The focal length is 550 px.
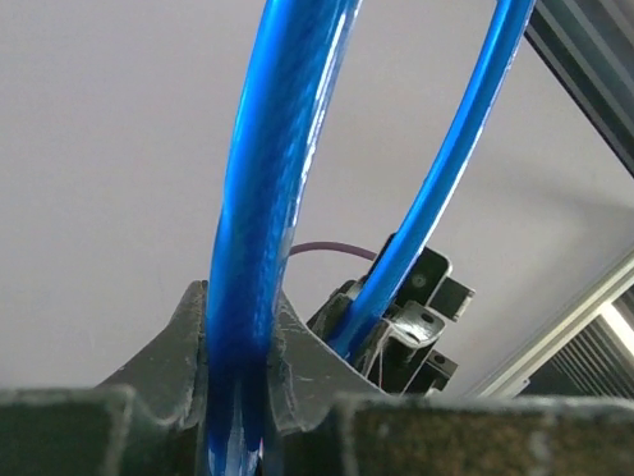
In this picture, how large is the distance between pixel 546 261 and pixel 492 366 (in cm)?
17.4

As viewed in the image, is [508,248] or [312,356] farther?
[508,248]

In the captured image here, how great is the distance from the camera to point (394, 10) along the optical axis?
0.780 metres

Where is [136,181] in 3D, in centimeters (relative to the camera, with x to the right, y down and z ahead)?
(-25.3, -8.0, 74.3)

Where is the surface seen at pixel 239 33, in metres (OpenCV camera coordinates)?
(-0.109, -0.285, 0.755)

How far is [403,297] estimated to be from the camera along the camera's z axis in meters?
0.342

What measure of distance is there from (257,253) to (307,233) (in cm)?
68.7

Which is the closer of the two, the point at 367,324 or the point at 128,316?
the point at 367,324

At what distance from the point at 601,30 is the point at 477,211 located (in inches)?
67.24

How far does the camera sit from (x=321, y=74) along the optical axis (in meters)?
0.085

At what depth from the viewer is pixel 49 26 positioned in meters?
0.706

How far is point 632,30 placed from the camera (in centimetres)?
205.3

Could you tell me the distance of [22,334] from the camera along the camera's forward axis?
0.725 m

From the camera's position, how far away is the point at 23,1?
697mm

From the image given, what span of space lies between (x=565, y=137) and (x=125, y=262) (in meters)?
0.662

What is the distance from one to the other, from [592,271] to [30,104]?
0.850 metres

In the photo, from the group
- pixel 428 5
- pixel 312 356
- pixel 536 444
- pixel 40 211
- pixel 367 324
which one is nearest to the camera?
pixel 536 444

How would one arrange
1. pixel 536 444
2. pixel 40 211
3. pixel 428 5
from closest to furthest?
pixel 536 444, pixel 40 211, pixel 428 5

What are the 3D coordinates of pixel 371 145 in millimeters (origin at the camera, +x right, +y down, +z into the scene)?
(74, -131, 789)

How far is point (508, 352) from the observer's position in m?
0.856

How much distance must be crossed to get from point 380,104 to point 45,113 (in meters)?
0.466

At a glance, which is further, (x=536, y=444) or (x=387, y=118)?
(x=387, y=118)

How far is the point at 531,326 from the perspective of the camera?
86.0cm
